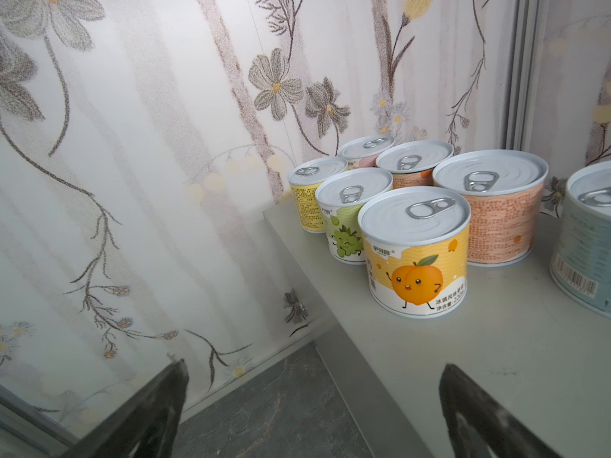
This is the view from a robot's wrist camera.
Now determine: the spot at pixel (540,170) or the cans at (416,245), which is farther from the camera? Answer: The spot at pixel (540,170)
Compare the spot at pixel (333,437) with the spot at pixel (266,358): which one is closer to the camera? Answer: The spot at pixel (333,437)
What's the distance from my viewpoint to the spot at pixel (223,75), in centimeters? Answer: 40.9 cm
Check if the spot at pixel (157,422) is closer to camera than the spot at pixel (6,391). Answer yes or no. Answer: Yes
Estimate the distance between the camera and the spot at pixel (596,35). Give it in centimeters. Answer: 49.0 cm
